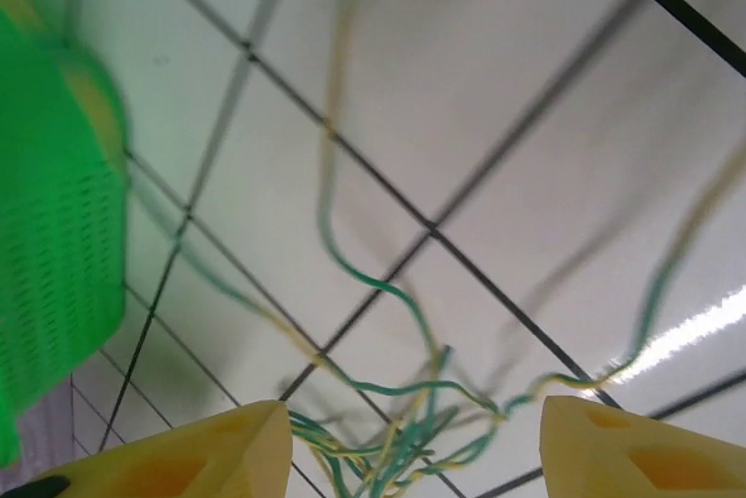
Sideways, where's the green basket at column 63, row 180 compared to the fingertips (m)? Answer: 0.15 meters to the left
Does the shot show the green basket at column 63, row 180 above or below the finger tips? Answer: Above
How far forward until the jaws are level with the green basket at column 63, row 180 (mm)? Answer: About 139 millimeters
